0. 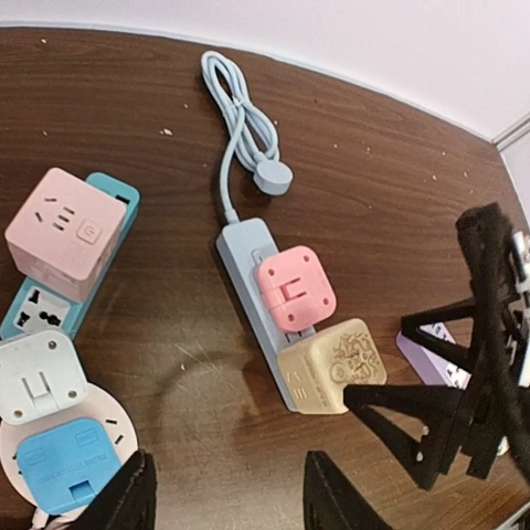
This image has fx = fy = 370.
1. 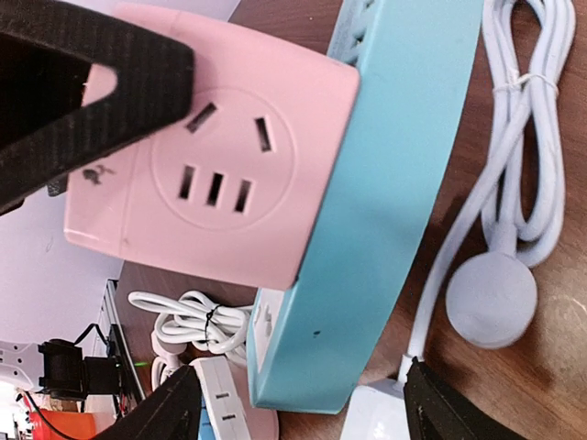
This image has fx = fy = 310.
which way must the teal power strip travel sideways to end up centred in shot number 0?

right

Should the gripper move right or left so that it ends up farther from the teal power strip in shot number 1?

left

